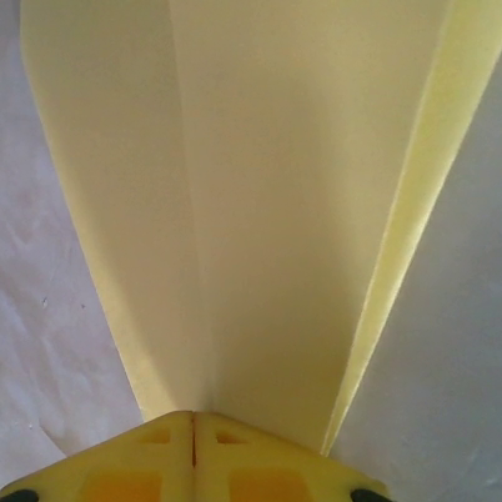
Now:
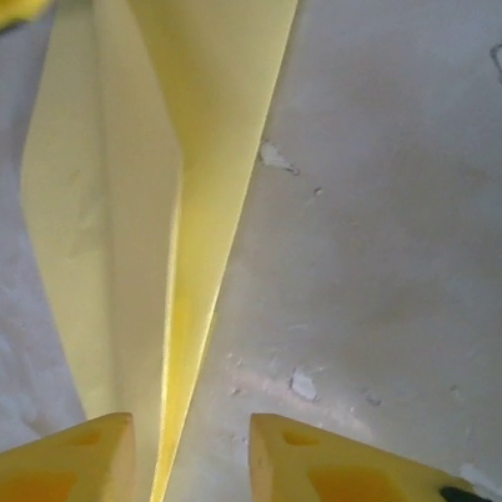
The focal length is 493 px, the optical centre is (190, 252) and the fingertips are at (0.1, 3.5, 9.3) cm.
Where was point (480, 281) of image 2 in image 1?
out of view
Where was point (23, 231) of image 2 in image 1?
[43, 153]
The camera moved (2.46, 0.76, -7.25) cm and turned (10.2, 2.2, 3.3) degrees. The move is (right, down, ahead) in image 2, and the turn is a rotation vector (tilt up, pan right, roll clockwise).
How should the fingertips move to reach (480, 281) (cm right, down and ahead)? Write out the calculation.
Match in image 1: out of view, so can't triangulate
Depth by eye ≈ 9.2 cm
Right of the camera = (x − centre x) × depth ÷ focal length = (480 − 190) × 9.2 ÷ 493 = 5.4 cm
Down from the camera = (y − centre y) × depth ÷ focal length = (281 − 252) × 9.2 ÷ 493 = 0.5 cm
From the fingertips = (right, down, depth) − fingertips = (5.4, 0.5, 9.2) − (0.1, 3.5, 9.3) = (5.3, -3.0, -0.1) cm
Would closing now pinch that exact spot? no
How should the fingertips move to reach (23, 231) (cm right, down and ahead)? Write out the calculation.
Match in image 1: (43, 153)
Lens distortion: small
Without the rotation = (43, 153) rotated by (-10.2, -2.2, -3.3) degrees = (22, 250)
Shift in y = 250 − 231 = 19 px
Pixels from centre = 250 − 252 = -2 px
Depth = (focal length × move down − pixels from centre × move ahead) ÷ shift = (493 × 0.76 − (-2) × (-7.25)) ÷ 19 = (374.68 − 14.5) ÷ 19 = 360.18 ÷ 19 = 19.0 cm
Right of the camera = (x − centre x) × depth ÷ focal length = (23 − 190) × 19.0 ÷ 493 = -6.4 cm
Down from the camera = (y − centre y) × depth ÷ focal length = (231 − 252) × 19.0 ÷ 493 = -0.8 cm
From the fingertips = (right, down, depth) − fingertips = (-6.4, -0.8, 19.0) − (0.1, 3.5, 9.3) = (-6.5, -4.3, 9.7) cm
Would closing now pinch that exact spot? no
